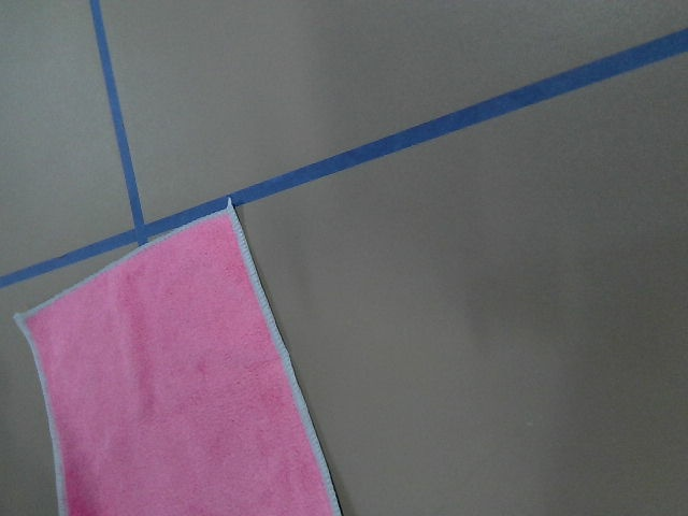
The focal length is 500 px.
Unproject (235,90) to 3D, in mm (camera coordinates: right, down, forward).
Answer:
(-72, -111, 332)

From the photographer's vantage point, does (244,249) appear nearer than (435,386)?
No

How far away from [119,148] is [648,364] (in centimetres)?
37.4

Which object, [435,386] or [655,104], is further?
[435,386]

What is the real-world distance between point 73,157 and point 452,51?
12.30 inches

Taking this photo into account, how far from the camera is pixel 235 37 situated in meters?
0.331

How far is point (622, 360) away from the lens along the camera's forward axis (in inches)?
9.34

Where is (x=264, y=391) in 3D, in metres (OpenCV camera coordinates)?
(-0.052, 0.089, 0.325)

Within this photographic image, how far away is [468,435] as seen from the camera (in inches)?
10.65

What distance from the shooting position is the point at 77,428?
16.11 inches

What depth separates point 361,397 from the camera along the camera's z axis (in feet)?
0.977

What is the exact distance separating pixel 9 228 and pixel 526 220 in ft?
1.442

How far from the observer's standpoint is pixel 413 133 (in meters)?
0.279

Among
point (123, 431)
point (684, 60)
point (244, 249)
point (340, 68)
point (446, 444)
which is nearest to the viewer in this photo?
point (684, 60)

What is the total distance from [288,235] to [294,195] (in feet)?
0.086

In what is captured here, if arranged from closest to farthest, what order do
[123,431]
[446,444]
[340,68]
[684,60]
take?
[684,60] < [446,444] < [340,68] < [123,431]

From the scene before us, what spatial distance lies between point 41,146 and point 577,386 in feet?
1.456

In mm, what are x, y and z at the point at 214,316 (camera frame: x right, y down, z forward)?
(-90, 42, 343)

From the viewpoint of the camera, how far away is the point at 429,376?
279 mm

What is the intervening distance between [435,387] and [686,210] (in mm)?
150

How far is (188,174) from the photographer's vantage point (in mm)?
352

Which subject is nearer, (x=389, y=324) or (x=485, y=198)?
(x=485, y=198)

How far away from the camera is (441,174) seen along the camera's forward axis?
0.273 metres
